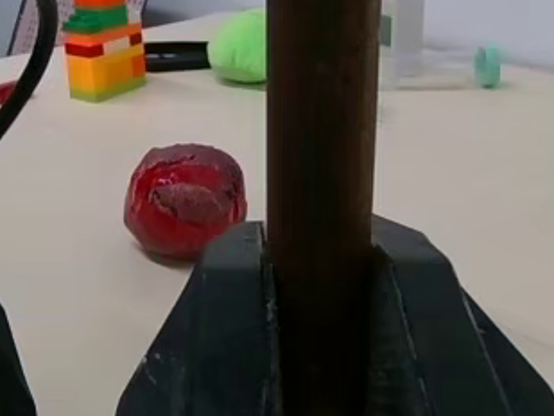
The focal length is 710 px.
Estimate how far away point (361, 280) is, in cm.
8.1
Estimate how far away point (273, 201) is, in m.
0.081
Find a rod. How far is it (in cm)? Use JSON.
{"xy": [328, 17], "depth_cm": 7.3}
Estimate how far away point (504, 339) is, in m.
0.069
